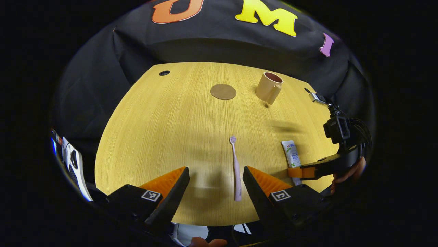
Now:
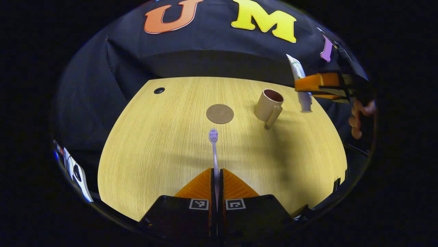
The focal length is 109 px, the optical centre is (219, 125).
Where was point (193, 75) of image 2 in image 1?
[197, 62]
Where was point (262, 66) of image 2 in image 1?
[263, 55]
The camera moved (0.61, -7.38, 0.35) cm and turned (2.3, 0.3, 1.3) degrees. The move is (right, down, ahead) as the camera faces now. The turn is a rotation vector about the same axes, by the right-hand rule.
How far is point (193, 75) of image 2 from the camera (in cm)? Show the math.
Same point in image 1: (197, 62)
Lens distortion: too large to triangulate
Depth: about 51.2 cm
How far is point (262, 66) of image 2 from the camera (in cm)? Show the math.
Same point in image 1: (263, 55)
Lens distortion: too large to triangulate
Depth: about 47.0 cm
